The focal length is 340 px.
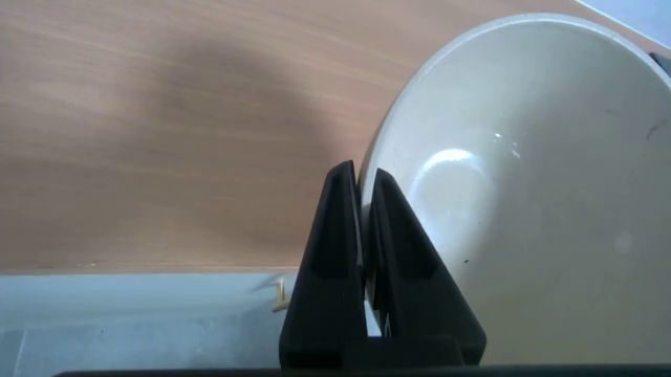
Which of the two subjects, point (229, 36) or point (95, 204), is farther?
point (229, 36)

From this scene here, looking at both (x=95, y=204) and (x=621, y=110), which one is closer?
(x=621, y=110)

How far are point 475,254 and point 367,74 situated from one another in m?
0.206

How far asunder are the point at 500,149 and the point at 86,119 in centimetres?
20.9

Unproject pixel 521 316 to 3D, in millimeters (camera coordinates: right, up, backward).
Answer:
(81, -54, -147)

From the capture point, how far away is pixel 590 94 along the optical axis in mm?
134

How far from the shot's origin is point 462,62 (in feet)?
0.401

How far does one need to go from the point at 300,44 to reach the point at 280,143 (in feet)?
0.350

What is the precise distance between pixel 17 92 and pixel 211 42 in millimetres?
116

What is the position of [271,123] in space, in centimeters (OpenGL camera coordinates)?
(-4.4, 4.8, -23.5)

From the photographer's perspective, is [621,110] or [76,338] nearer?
[621,110]

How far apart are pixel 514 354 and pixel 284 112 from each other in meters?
0.197

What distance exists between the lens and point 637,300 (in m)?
0.132

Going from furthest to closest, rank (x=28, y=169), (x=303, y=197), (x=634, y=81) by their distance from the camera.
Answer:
1. (x=303, y=197)
2. (x=28, y=169)
3. (x=634, y=81)

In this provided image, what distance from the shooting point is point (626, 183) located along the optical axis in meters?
0.138

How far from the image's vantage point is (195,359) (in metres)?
0.820

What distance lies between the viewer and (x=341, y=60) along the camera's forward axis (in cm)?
30.3

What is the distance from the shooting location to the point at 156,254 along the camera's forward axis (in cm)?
16.8

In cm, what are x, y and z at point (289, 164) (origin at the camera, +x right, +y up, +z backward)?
(-3.0, 1.9, -22.8)

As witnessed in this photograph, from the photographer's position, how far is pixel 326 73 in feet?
0.933

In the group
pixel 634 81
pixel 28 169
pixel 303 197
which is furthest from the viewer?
pixel 303 197

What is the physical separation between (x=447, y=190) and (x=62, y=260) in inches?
6.92

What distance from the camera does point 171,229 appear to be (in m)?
0.176
